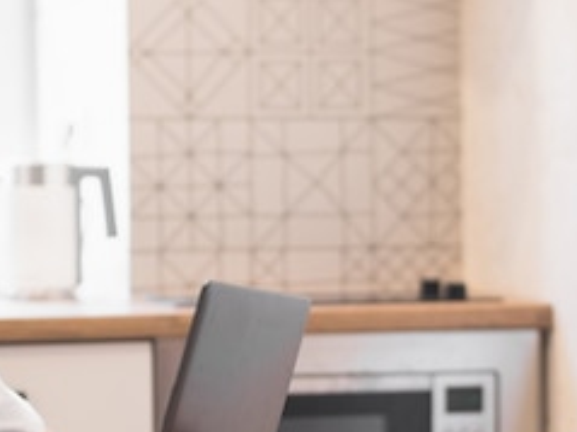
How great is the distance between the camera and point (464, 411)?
111 inches

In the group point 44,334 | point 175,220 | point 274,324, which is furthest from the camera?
point 175,220

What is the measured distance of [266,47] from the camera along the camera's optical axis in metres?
3.12

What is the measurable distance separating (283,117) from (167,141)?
0.22 m

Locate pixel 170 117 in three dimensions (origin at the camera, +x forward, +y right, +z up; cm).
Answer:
(308, -21, 18)

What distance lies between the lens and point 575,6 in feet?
8.83

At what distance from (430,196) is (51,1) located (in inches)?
34.5

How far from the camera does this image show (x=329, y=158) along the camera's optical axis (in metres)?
3.15

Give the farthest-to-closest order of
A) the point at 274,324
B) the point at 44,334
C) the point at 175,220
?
1. the point at 175,220
2. the point at 44,334
3. the point at 274,324

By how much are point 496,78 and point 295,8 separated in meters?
0.38

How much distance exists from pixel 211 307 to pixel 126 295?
1.73 metres

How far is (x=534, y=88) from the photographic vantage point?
2.86 m

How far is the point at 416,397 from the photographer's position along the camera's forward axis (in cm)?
278

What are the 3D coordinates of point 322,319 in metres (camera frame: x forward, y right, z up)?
(2.71, 0.05, -0.16)

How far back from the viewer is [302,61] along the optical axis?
10.3 feet

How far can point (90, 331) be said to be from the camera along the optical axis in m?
2.61

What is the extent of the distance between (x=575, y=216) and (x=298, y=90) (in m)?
0.64

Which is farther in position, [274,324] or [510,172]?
[510,172]

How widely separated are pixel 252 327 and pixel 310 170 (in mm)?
1637

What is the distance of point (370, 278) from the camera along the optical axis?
125 inches

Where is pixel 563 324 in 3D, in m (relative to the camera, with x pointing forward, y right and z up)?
(2.77, 0.44, -0.17)

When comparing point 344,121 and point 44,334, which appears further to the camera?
point 344,121

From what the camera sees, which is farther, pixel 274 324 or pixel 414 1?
pixel 414 1
